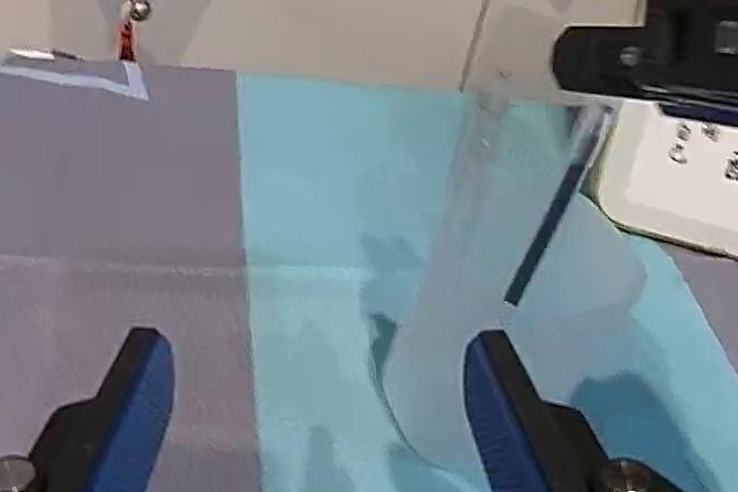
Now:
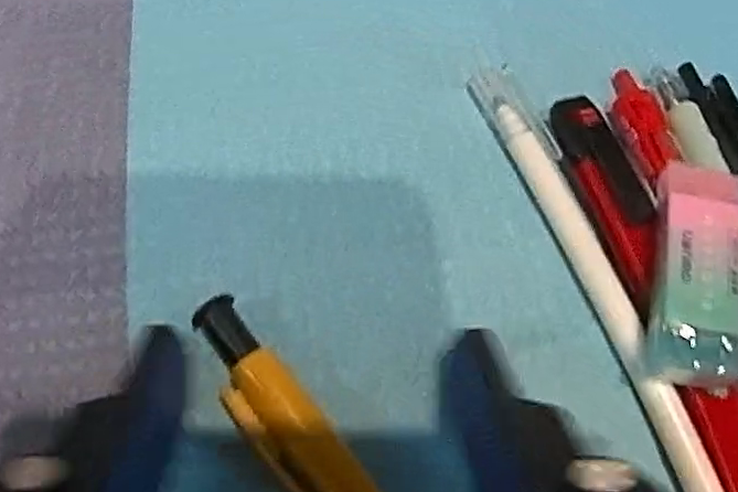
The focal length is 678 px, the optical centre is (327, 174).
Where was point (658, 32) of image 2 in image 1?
out of view
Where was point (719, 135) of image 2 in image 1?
out of view
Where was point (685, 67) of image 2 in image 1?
out of view
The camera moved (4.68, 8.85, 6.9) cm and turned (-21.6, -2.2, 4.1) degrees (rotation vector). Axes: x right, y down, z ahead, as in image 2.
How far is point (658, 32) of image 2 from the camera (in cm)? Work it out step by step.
Match in image 1: out of view, so can't triangulate
Depth by eye ≈ 18.8 cm
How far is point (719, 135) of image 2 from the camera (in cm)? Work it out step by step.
Match in image 1: out of view, so can't triangulate
Depth by eye ≈ 15.6 cm
